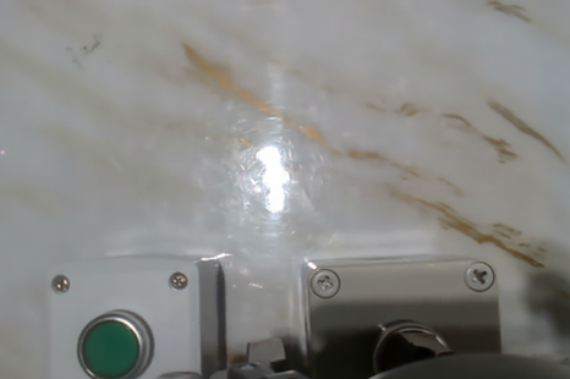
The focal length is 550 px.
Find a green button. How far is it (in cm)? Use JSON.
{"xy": [109, 349], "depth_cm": 23.1}
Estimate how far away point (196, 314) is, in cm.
24.0
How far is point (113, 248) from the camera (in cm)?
31.7
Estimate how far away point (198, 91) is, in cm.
31.6
